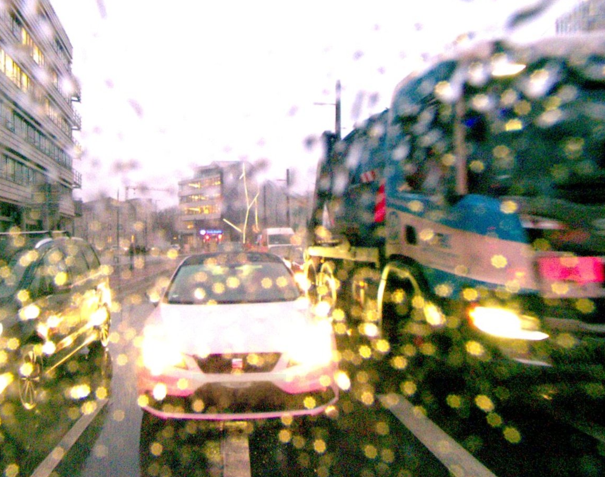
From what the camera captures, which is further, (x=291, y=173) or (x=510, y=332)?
(x=291, y=173)

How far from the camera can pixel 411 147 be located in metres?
4.30

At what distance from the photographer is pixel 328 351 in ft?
13.4

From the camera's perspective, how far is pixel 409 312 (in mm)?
5042

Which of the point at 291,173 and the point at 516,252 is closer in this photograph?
the point at 516,252

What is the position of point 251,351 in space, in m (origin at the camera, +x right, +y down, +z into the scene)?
(-0.44, 0.91, 3.81)

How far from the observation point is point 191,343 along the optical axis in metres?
3.90

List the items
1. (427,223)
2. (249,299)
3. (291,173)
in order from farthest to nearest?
(291,173)
(249,299)
(427,223)

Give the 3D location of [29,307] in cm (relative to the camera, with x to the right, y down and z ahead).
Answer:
(-288, 73, 458)

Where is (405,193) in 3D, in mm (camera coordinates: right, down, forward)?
(798, -368, 4182)

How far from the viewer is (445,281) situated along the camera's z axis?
166 inches

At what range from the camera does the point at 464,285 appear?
13.0 feet

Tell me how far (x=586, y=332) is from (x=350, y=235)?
3.70m

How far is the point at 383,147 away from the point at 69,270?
14.8ft

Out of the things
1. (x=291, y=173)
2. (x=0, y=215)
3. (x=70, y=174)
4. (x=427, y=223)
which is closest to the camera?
(x=427, y=223)

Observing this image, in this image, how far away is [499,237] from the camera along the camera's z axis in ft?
12.8

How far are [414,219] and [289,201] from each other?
49.9m

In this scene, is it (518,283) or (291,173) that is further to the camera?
(291,173)

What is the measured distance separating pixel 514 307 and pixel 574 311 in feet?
1.34

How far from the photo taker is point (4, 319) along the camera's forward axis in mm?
3854

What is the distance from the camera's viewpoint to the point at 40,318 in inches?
180

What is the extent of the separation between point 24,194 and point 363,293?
3099 centimetres

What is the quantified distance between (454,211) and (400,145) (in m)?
0.74
